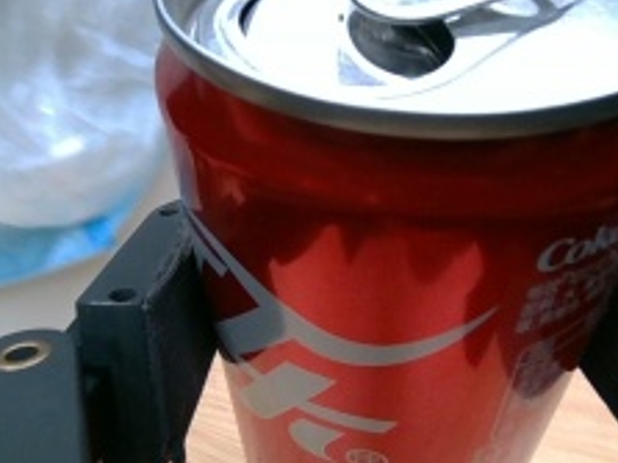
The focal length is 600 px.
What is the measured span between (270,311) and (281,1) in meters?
0.038

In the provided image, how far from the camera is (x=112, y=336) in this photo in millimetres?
73

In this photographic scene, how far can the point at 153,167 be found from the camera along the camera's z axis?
0.272 meters

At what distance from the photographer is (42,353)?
0.071 meters

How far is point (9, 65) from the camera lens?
8.57 inches

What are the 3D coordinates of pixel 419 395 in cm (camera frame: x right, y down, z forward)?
(1.4, 2.0, 7.2)

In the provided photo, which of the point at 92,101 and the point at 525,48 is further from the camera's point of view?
the point at 92,101

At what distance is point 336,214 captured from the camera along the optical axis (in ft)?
0.188

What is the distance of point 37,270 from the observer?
0.838ft

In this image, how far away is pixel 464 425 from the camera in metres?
0.077

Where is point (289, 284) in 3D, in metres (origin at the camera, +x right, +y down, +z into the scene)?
(-0.002, 0.006, 0.066)

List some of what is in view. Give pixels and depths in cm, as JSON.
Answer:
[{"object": "can", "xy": [419, 303], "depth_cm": 6.3}]

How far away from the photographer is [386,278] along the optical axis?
2.41 inches

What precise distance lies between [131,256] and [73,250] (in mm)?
194

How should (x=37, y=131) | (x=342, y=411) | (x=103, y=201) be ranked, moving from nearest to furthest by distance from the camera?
1. (x=342, y=411)
2. (x=37, y=131)
3. (x=103, y=201)

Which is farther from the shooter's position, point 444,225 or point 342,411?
point 342,411

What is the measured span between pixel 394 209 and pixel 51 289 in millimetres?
255

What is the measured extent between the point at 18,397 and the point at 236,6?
1.97 inches
